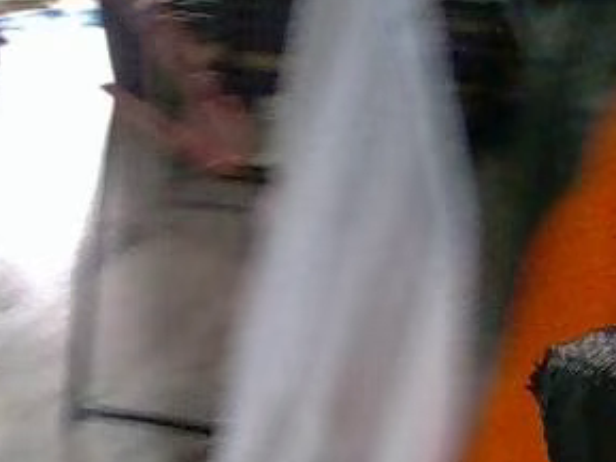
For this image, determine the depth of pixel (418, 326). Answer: Maybe 467 millimetres.
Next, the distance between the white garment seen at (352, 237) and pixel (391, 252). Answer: Roughly 35 millimetres.
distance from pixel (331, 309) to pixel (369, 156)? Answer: Close to 98 millimetres.
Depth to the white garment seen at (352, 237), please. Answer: 512 millimetres, roughly.
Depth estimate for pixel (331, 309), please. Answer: Depth: 532 millimetres.
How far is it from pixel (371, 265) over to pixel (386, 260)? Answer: About 13 millimetres apart.
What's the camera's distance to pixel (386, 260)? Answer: It's 487 millimetres away.
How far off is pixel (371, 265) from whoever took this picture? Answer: Approximately 498 millimetres.
